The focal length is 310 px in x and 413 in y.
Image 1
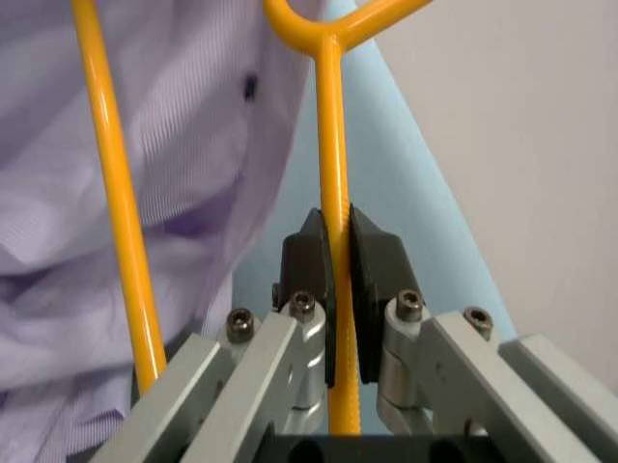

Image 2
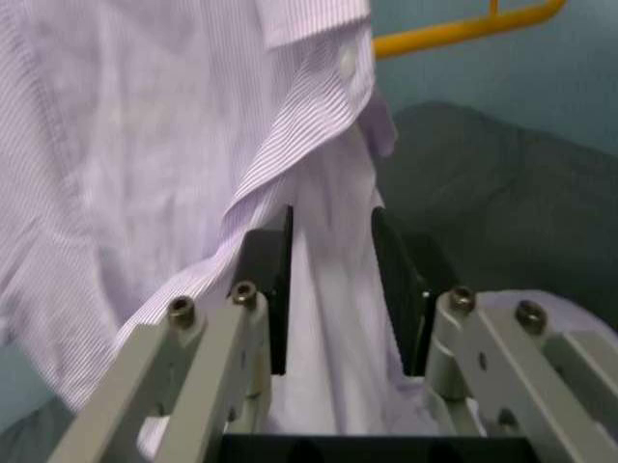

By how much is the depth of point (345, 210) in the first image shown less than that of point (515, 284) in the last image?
27.6 centimetres
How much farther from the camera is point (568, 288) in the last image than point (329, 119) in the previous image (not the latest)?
24.1 centimetres
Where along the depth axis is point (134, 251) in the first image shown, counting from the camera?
approx. 12.8 centimetres
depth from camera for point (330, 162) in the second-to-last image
approx. 12.6 centimetres
